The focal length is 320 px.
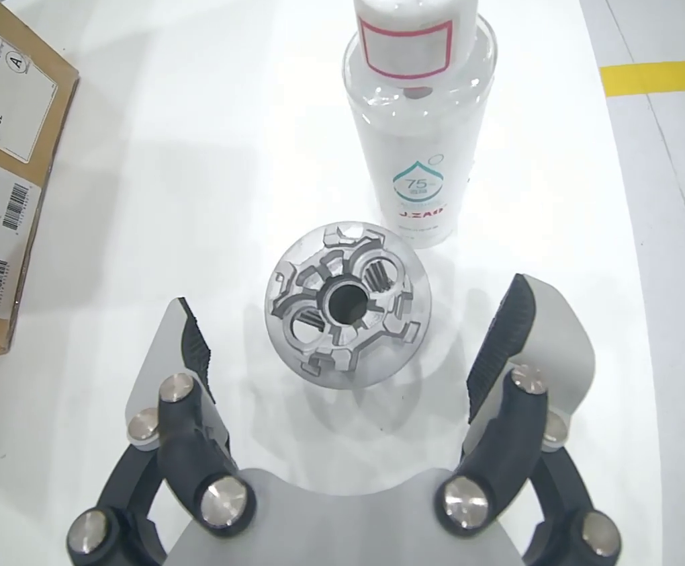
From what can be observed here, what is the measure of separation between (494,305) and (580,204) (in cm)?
6.7

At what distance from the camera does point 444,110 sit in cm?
8.0

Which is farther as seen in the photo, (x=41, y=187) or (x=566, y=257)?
(x=41, y=187)

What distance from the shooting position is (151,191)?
0.716ft

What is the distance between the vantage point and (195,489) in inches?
2.49

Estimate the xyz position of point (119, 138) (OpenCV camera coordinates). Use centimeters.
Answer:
(-16.4, -10.3, 23.8)

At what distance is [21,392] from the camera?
0.701 ft

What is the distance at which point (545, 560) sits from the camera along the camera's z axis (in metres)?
0.063

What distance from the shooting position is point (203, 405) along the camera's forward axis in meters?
0.080

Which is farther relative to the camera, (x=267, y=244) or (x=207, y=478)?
(x=267, y=244)

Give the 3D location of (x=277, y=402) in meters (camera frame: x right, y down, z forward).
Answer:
(-0.032, 0.062, 0.168)

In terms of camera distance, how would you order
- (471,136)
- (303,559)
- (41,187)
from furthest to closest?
(41,187) > (471,136) > (303,559)

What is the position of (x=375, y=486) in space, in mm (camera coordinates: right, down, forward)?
(15, 94, 149)

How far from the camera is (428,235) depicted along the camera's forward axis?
0.150 metres

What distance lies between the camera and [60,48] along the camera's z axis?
0.287 m

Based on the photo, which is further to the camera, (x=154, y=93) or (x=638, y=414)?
(x=154, y=93)

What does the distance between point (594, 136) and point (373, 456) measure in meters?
0.194

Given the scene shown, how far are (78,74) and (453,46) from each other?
340 millimetres

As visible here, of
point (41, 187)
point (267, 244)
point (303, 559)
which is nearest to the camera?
point (303, 559)

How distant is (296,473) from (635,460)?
0.148m

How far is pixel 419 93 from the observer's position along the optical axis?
7.7cm

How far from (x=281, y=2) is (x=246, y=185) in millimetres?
152

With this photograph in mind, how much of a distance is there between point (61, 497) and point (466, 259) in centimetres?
26.2
